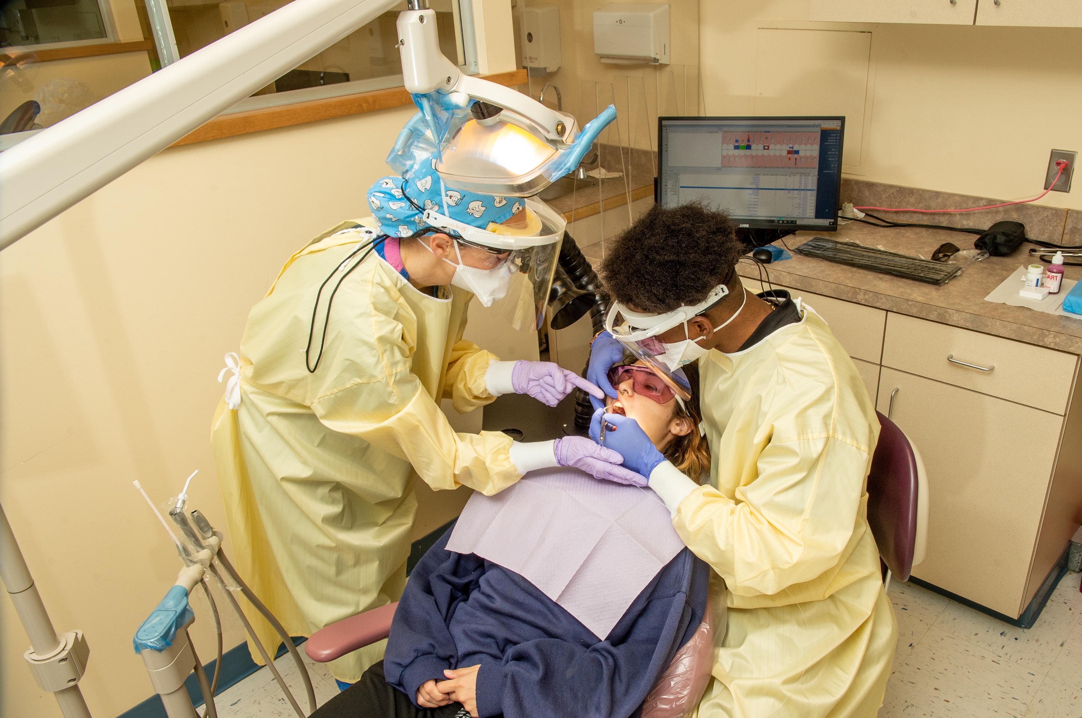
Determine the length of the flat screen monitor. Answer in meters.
0.51 metres
